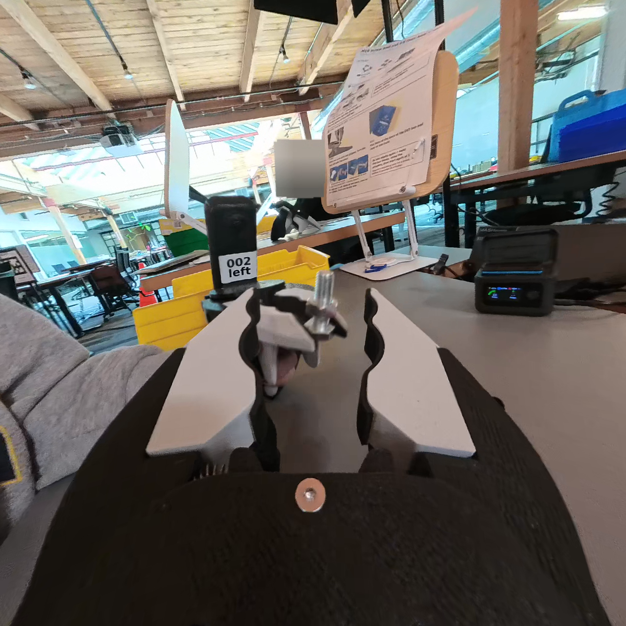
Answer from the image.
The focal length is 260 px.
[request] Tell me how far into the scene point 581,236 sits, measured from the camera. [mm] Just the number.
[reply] 375
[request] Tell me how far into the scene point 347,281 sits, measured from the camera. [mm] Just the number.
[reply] 614
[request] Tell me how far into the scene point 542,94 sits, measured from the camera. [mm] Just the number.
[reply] 3782
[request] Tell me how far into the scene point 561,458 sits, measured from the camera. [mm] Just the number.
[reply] 159
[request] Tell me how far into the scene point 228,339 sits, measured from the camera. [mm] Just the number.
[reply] 97
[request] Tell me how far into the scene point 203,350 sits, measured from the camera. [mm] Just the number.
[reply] 91
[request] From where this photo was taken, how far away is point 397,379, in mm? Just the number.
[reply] 80
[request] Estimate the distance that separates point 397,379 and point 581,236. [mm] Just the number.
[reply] 482
